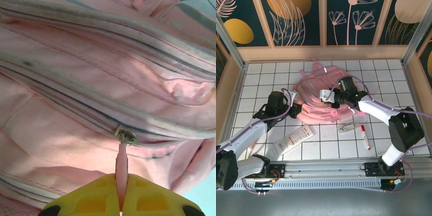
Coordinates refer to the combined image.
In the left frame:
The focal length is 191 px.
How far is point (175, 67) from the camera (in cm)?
12.1
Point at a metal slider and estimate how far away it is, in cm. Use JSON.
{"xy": [126, 136], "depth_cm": 11.2}
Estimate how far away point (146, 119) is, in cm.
11.4
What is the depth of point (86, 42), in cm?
13.7
